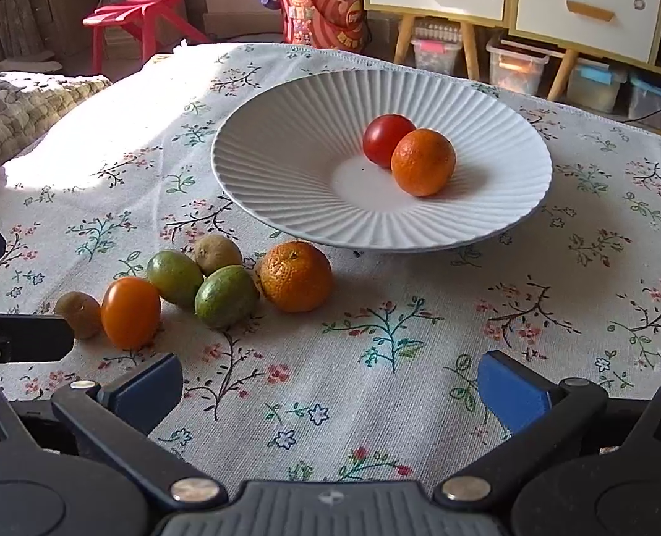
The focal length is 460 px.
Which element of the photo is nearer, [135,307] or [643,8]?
[135,307]

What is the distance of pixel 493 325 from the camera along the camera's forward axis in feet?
0.722

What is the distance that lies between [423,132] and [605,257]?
0.139 metres

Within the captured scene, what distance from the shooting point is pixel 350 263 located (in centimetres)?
25.5

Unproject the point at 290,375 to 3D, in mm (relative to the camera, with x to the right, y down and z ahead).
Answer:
(-19, 50, 209)

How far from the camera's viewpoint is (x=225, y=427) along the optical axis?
0.188 m

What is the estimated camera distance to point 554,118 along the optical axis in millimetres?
376

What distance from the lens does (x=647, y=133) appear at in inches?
14.23

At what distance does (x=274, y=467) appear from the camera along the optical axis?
0.575 ft

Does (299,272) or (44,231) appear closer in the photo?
(299,272)

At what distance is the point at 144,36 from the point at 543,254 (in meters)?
1.312

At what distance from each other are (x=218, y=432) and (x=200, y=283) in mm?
80

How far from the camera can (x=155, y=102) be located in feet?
1.354

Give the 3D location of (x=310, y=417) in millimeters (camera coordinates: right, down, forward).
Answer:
(-9, 65, 192)

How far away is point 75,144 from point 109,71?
4.560 feet

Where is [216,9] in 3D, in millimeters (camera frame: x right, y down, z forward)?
(-454, -1017, 1573)

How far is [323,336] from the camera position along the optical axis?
0.732 feet

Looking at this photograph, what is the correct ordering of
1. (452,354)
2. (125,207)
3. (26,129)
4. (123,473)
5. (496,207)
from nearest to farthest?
(123,473)
(452,354)
(496,207)
(125,207)
(26,129)

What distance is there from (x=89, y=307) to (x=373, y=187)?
0.188 metres

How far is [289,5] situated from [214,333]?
1.238 m

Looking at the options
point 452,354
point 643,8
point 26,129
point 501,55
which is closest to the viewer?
point 452,354

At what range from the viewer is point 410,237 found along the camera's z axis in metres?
0.221

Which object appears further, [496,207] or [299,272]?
[496,207]
